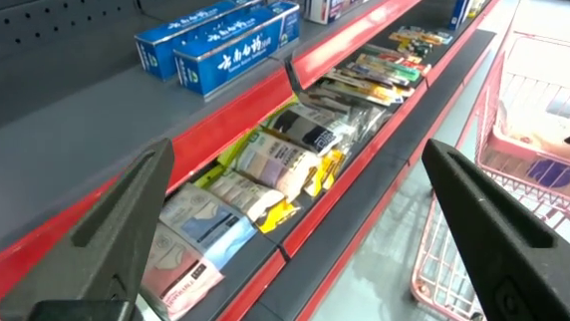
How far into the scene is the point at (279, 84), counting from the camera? 40.6 cm
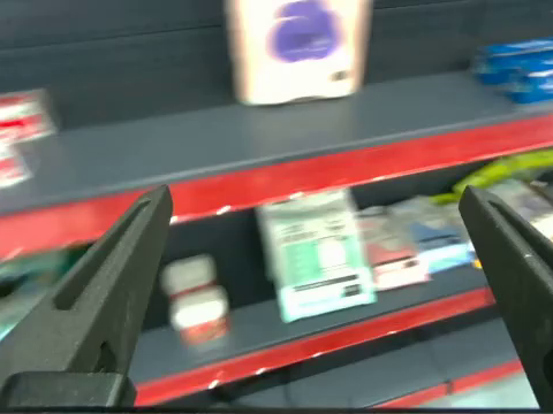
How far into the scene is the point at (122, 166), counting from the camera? 44.6 cm
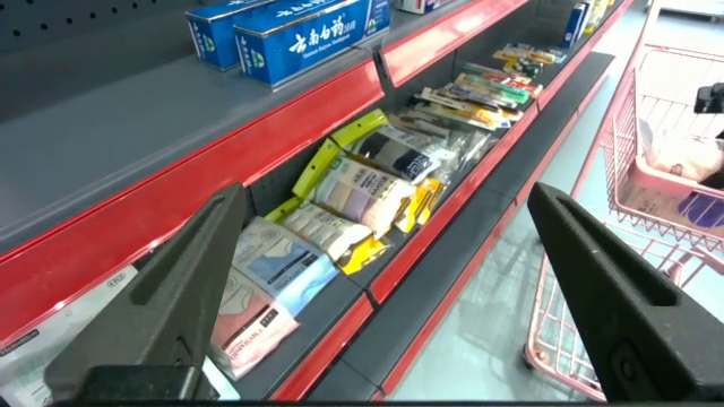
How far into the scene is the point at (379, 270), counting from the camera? 71.4 cm
